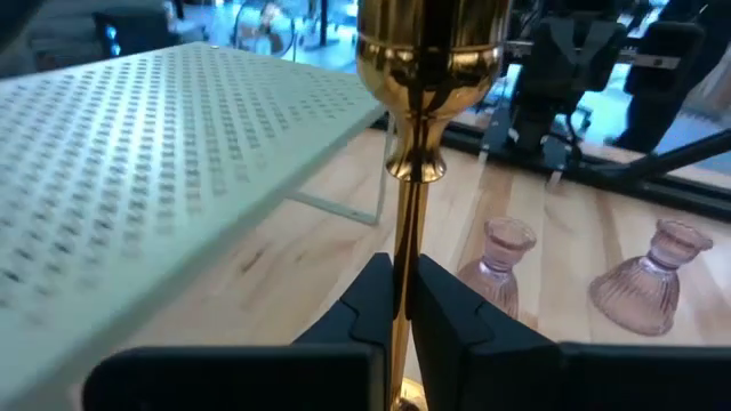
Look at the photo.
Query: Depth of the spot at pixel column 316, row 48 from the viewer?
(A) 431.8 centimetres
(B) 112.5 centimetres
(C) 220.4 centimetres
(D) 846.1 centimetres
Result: A
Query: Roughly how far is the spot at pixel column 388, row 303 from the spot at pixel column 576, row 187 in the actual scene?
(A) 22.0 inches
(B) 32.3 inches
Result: A
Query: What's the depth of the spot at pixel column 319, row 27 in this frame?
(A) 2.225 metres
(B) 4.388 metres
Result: B
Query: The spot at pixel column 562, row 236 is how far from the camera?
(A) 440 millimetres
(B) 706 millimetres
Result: A
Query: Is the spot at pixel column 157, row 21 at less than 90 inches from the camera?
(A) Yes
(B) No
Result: B
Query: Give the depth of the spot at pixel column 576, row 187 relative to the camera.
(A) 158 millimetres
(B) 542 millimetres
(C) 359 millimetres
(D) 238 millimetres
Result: B
